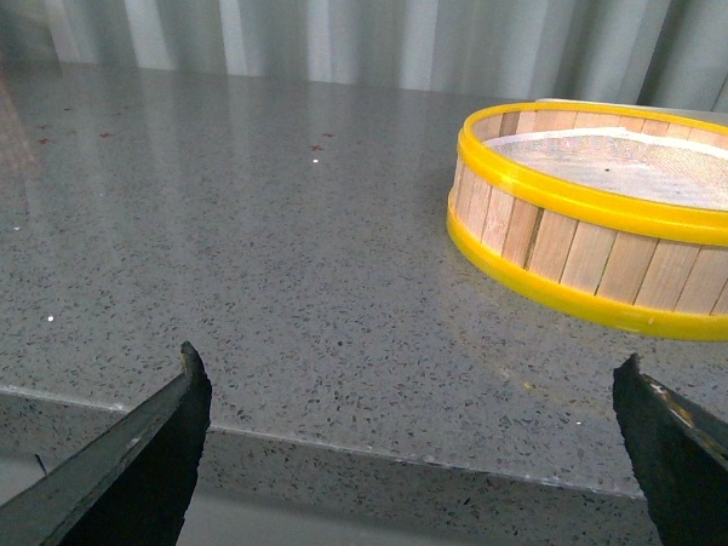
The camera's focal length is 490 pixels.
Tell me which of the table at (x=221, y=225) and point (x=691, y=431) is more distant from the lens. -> the table at (x=221, y=225)
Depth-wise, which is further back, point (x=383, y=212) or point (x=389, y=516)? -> point (x=383, y=212)
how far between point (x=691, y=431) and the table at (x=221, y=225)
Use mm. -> 289 millimeters
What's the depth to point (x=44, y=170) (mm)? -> 395 millimeters
